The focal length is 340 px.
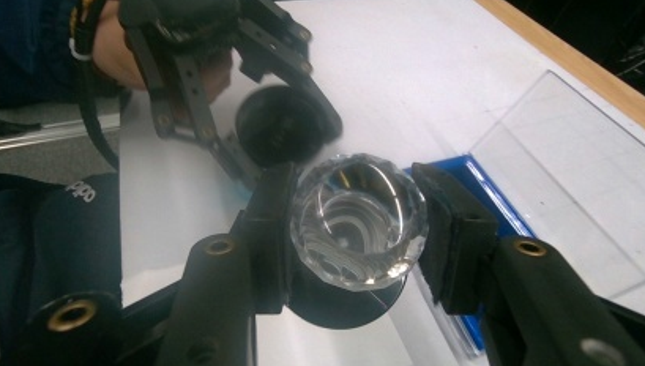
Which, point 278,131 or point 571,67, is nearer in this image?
point 278,131

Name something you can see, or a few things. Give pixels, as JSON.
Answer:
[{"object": "clear faceted jar", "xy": [358, 218]}]

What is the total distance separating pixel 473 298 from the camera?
3.10 inches

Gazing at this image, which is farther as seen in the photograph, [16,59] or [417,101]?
[417,101]

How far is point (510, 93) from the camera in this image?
0.373m

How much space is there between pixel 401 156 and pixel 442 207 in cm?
22.4

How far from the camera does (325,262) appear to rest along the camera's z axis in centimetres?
7.9

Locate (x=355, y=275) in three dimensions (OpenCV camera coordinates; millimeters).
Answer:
(8, 21, 78)

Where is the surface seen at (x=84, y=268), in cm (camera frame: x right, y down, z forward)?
(-17.9, 6.5, 25.8)

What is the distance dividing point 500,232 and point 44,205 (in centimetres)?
36.9

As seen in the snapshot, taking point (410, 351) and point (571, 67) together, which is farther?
point (571, 67)

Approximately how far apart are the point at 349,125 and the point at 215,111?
0.408 feet

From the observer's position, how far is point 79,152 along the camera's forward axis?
3.687ft

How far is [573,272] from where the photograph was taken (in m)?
0.062

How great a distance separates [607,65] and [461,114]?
1609 millimetres

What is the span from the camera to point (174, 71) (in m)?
0.185

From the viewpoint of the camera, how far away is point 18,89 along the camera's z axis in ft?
0.875

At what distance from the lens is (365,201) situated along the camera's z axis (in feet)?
0.282
